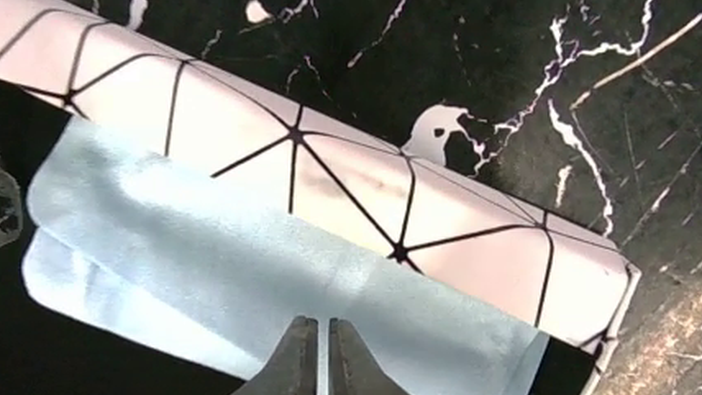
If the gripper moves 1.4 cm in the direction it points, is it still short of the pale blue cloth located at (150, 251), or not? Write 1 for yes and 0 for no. 1
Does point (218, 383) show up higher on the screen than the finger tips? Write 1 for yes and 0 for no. 0
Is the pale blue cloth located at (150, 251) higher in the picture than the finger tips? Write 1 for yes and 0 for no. 1
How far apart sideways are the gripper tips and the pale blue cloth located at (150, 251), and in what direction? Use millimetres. 47 mm to the left
